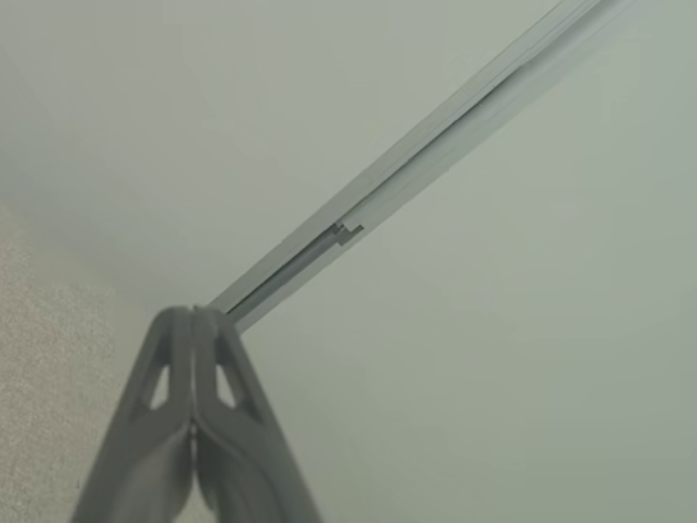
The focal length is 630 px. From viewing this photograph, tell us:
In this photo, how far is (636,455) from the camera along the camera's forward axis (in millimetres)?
1135

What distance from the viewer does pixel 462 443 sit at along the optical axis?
3.362 feet

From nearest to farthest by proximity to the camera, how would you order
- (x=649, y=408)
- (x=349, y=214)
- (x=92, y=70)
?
(x=92, y=70) → (x=349, y=214) → (x=649, y=408)

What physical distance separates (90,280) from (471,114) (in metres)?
0.52

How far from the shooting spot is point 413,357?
91.8cm

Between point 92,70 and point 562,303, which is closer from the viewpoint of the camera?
point 92,70

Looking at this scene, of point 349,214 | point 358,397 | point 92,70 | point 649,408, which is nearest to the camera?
point 92,70

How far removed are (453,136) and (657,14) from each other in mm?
243

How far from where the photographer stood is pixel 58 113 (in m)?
0.61

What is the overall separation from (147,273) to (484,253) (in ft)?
1.42

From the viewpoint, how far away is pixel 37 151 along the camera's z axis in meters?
0.62

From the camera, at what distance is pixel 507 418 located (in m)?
1.02

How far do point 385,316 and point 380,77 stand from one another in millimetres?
318

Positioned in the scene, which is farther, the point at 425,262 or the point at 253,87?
the point at 425,262

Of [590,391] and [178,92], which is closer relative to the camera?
[178,92]

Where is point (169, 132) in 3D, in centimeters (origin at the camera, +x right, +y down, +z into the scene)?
(-19.1, -14.0, 65.8)

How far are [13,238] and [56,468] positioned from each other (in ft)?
0.56

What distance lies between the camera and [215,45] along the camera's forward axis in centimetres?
63.4

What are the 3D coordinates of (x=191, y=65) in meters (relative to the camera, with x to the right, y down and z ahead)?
(-0.161, -0.202, 0.635)

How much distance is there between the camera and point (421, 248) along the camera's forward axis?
839mm

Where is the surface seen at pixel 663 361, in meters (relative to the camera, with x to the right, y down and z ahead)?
(0.453, 0.149, 1.040)

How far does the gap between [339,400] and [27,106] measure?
22.74 inches

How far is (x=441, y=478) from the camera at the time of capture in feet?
3.45
